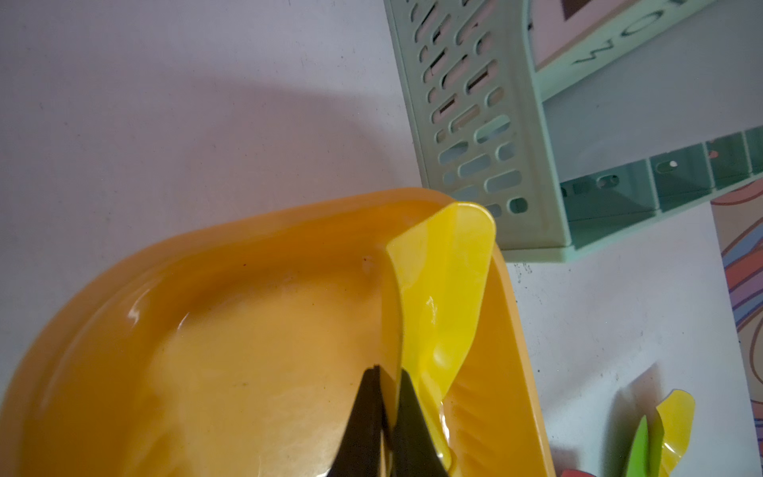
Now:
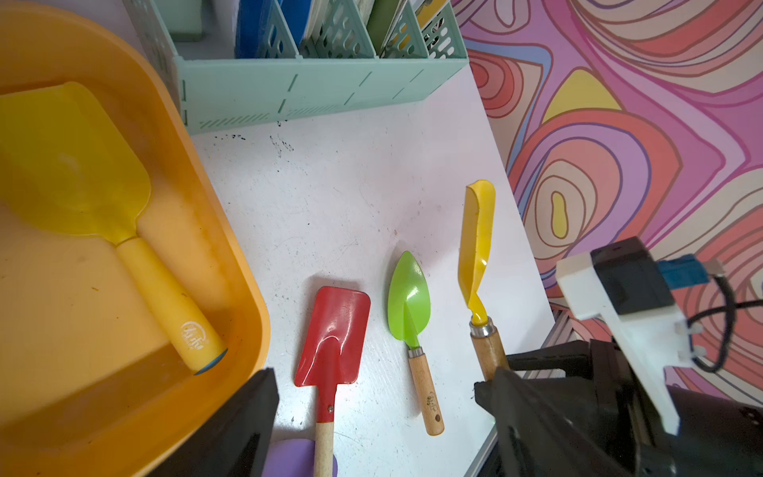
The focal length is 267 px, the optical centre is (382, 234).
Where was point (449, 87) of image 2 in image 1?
hidden
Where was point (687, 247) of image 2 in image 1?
out of view
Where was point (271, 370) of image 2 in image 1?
moved
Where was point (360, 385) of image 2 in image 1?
out of view
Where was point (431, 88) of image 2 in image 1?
hidden
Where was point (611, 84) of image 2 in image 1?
out of view
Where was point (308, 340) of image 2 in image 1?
out of view
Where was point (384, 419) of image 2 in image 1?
out of view
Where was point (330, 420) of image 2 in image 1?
out of view
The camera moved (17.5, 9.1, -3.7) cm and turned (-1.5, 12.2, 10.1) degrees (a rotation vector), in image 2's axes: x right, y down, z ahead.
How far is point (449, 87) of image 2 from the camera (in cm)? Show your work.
Match in image 1: hidden, so can't triangulate
Estimated depth ≈ 46.5 cm
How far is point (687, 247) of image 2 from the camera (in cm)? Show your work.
Match in image 1: out of view, so can't triangulate
Estimated depth ≈ 42.7 cm
